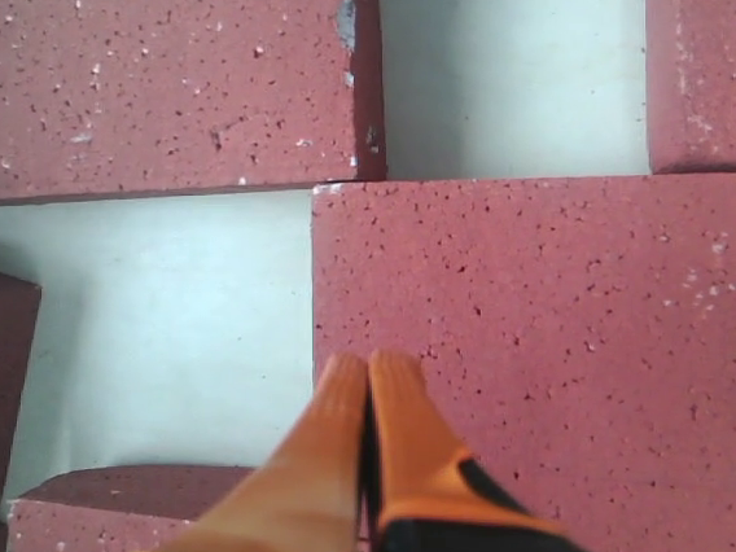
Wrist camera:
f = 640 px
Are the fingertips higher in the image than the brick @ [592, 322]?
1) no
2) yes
1)
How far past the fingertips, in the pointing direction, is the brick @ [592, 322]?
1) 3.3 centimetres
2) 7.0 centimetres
2)
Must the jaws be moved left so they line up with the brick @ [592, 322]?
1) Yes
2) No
2)
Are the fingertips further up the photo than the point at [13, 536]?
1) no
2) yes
2)
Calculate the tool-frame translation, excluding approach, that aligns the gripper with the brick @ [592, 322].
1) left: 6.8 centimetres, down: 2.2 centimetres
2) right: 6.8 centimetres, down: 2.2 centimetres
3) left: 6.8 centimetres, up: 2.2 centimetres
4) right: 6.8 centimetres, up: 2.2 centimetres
2)
